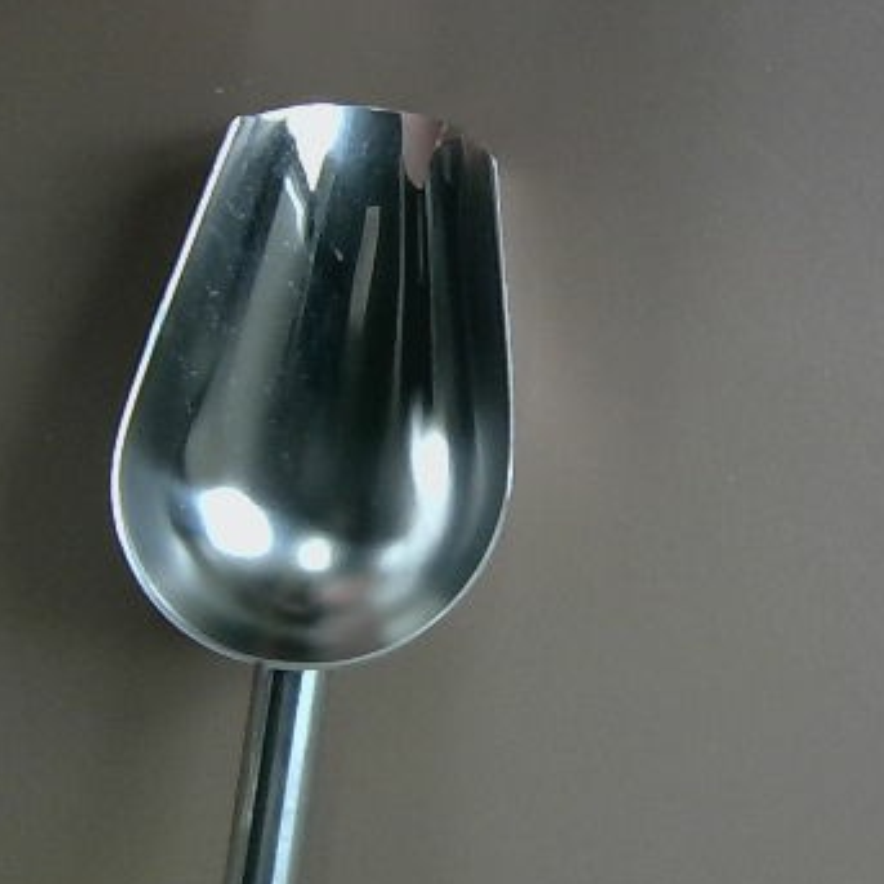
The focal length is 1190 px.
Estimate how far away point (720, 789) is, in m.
0.343
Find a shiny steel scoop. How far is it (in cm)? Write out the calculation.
Pixel: (320, 403)
Endpoints: (127, 561), (485, 561)
Span in pixels = 485 - 127 = 358 px
Physical span ≈ 8.8 cm
Depth = focal length · physical span / span in pixels = 1190 · 8.8 / 358 = 29.3 cm
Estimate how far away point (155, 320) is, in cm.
33.3
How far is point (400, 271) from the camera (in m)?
0.316
